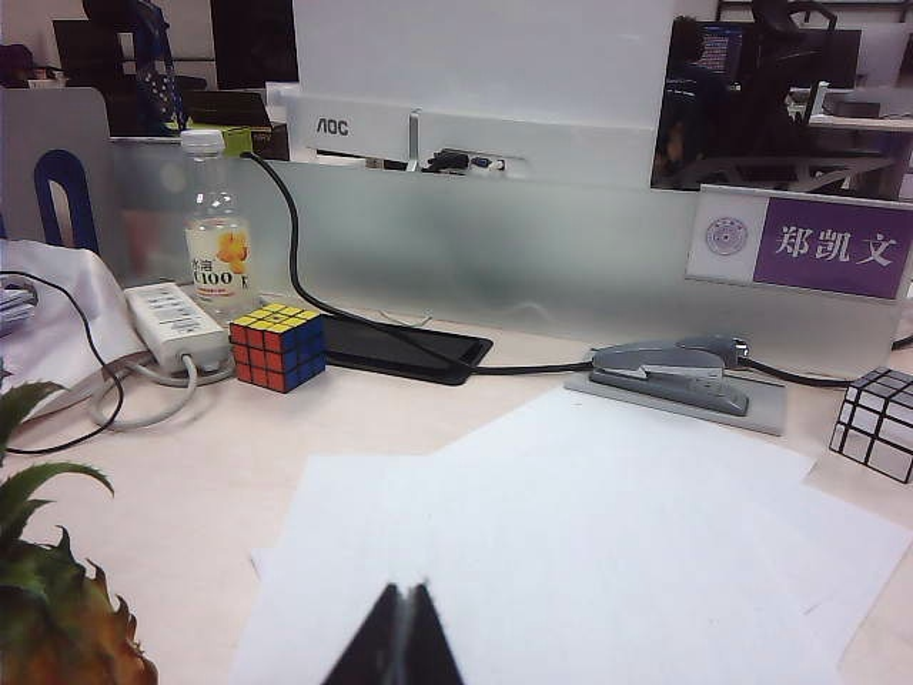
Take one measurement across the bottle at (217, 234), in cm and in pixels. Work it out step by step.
Real size ≈ 19.6 cm
Opposite edges: (206, 131), (228, 321)
Size in the image = sqrt((228 - 206)^2 + (321 - 131)^2) = 191 px
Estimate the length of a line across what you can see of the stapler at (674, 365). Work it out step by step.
Real size ≈ 5.2 cm
Opposite edges: (667, 398), (680, 340)
Size in the image = sqrt((680 - 667)^2 + (398 - 340)^2) = 59 px
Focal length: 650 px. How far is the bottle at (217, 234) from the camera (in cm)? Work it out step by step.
Depth = focal length * real size / size in the image = 650 * 19.6 / 191 = 66.7 cm
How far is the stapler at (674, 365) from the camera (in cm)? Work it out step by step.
Depth = focal length * real size / size in the image = 650 * 5.2 / 59 = 57.3 cm
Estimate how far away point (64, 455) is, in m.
0.483
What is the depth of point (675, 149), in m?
3.106
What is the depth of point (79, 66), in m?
3.860
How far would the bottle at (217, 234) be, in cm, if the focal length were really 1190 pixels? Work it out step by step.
Depth = focal length * real size / size in the image = 1190 * 19.6 / 191 = 122.1 cm
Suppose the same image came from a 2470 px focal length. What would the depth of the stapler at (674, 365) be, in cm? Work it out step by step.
Depth = focal length * real size / size in the image = 2470 * 5.2 / 59 = 217.7 cm
